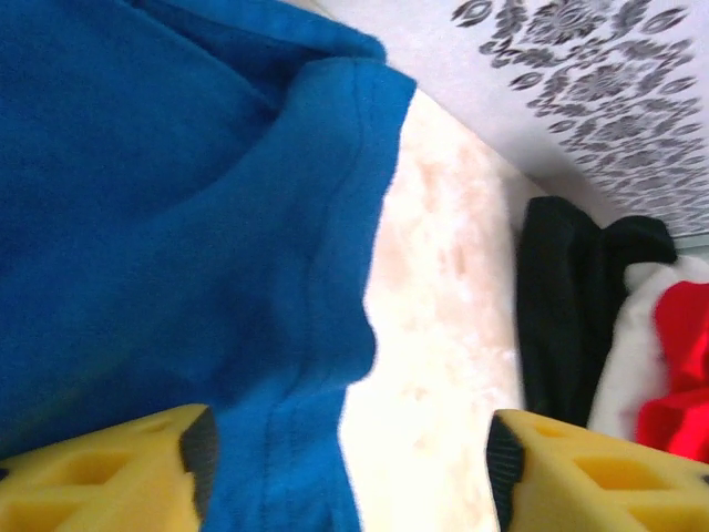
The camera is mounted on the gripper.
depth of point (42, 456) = 0.07 m
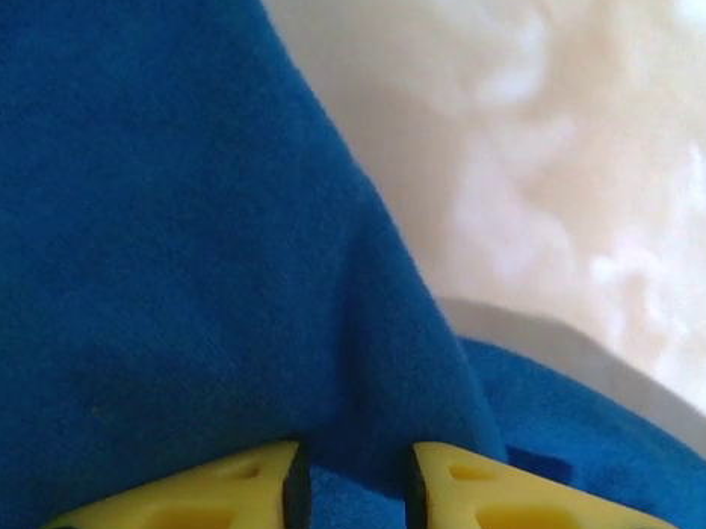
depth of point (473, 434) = 0.09 m
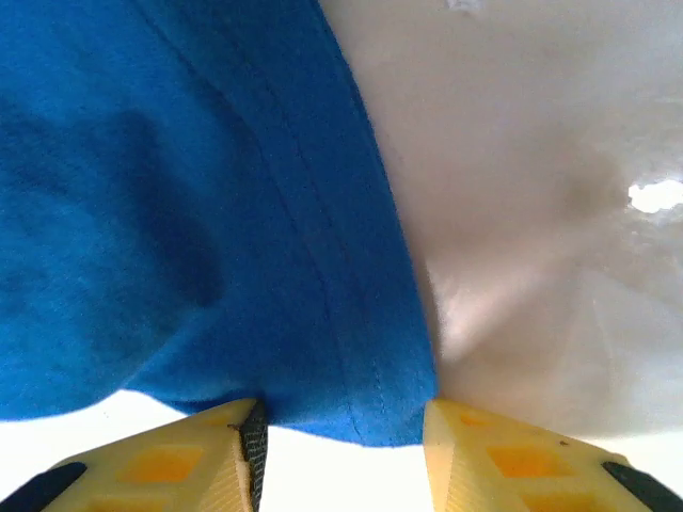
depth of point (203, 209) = 0.08 m
